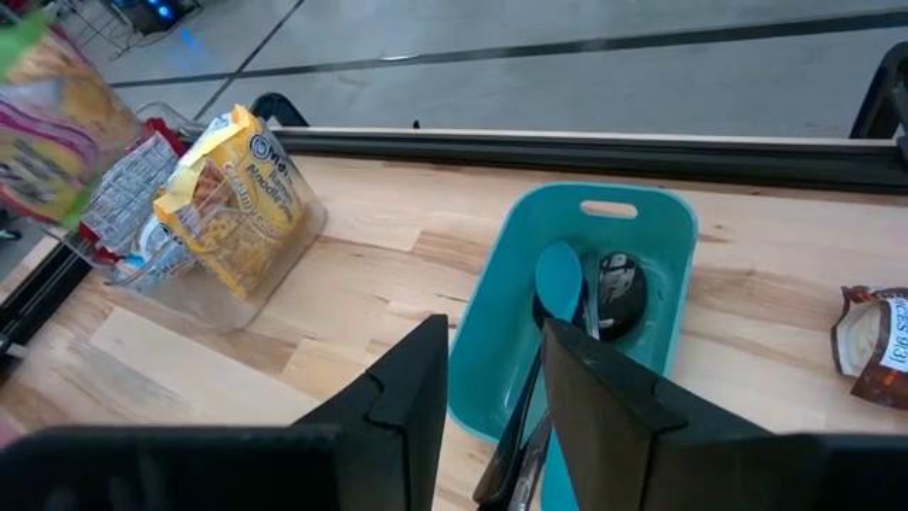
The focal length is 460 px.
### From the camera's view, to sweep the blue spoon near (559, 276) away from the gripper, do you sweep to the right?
yes

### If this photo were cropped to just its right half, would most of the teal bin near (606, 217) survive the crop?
yes

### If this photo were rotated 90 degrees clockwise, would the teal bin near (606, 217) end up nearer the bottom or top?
bottom

